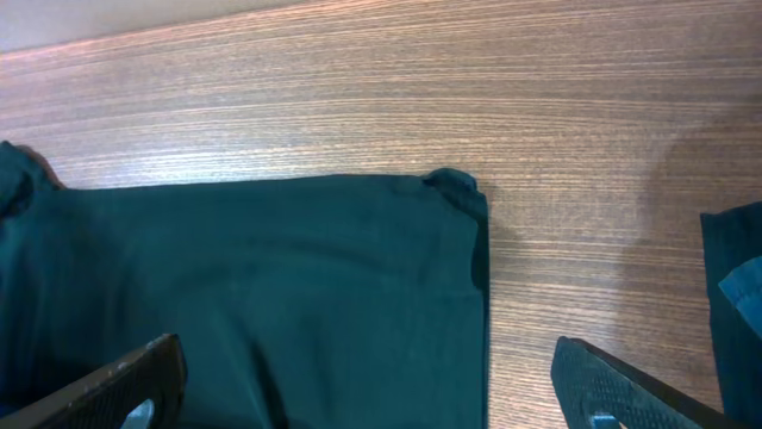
So how far away from us is the cloth at pixel (x=313, y=278) in this picture? In cm, please. -> 27.1
How far do I shift left or right to line up with the cloth at pixel (x=313, y=278)? In cm, please. Positive means right. -> -4.6
